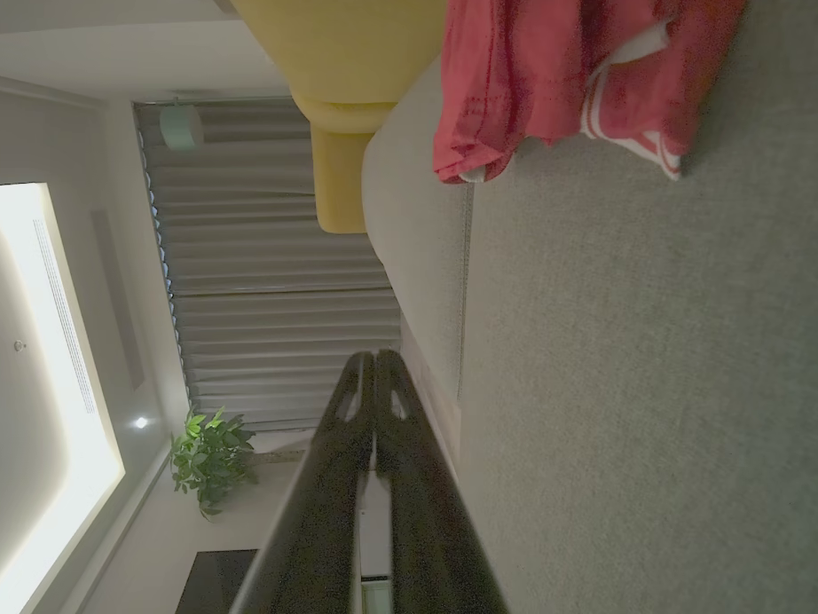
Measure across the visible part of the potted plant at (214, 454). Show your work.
Actual size ≈ 69.4 cm
Edge pixels: (174, 488), (245, 430)
Size in pixels = √((245 - 174)² + (488 - 430)²) = 92 px
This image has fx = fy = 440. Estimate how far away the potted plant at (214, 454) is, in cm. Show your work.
Depth = focal length × actual size / size in pixels = 440 × 69.4 / 92 = 331.9 cm
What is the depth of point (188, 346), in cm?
399.1
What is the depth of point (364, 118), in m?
1.664
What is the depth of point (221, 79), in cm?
255.1
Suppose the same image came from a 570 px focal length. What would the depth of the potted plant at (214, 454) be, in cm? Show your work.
Depth = focal length × actual size / size in pixels = 570 × 69.4 / 92 = 430.0 cm
